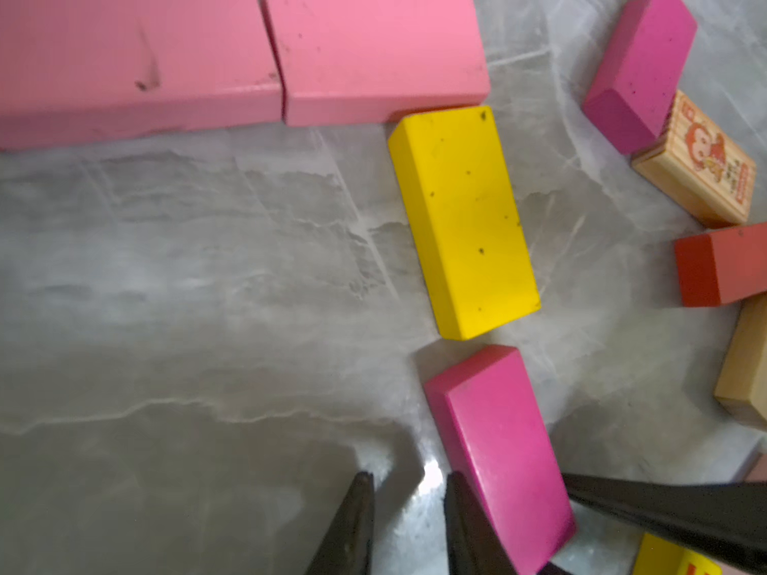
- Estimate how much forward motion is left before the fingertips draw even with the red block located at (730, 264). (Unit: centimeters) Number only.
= 7.5
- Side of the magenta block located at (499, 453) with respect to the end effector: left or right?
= right
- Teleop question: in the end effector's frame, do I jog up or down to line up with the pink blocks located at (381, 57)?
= up
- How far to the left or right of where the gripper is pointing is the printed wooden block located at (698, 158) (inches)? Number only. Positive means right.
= +4.7
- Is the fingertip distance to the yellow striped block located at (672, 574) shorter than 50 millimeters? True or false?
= false
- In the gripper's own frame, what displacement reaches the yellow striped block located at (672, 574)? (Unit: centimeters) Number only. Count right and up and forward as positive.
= (+9.9, -5.5, +0.8)
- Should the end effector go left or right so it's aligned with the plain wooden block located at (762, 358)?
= right
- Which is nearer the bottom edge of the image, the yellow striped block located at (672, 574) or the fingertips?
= the yellow striped block located at (672, 574)
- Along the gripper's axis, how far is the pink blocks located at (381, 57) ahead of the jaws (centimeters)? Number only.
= 4.6
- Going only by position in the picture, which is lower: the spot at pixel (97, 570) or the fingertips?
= the spot at pixel (97, 570)
